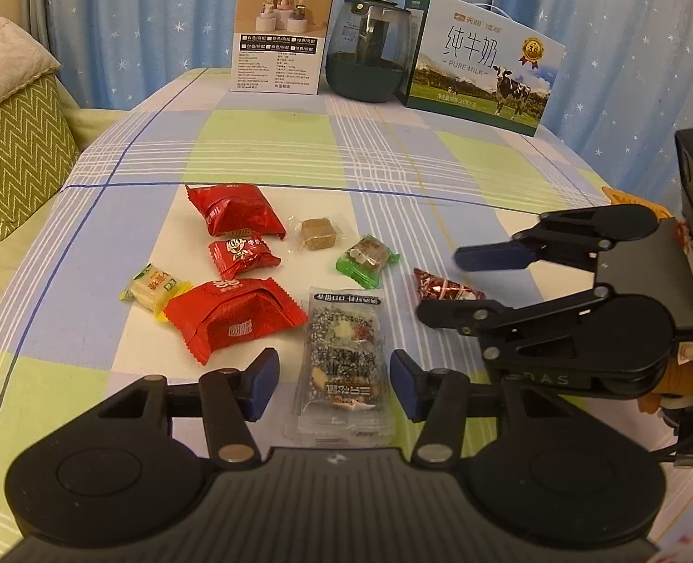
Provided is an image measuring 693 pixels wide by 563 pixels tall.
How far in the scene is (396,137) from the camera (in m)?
0.383

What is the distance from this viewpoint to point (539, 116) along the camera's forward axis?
1.659ft

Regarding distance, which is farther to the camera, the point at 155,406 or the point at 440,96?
the point at 440,96

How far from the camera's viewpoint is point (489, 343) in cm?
15.0

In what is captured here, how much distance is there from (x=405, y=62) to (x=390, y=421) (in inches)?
20.24

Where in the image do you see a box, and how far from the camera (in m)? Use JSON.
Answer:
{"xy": [280, 41], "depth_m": 0.385}

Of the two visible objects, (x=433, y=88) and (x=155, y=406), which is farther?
(x=433, y=88)

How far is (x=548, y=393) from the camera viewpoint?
0.080 m

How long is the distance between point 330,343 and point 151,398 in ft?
0.316

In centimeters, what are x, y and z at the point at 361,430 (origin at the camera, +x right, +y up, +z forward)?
(0.7, -6.7, 14.2)

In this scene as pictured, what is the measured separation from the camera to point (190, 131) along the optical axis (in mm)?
323

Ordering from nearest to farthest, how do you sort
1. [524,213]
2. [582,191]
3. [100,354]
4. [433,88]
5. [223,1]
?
[100,354] < [524,213] < [582,191] < [433,88] < [223,1]

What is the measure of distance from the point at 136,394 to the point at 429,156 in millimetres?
367

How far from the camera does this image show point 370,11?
0.365 metres

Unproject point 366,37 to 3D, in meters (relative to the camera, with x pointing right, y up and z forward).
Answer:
(0.033, 0.360, 0.408)

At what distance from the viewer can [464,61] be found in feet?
1.416

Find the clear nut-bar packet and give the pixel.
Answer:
(344, 363)

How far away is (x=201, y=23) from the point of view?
25.17 inches

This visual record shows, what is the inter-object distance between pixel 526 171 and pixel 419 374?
413 mm
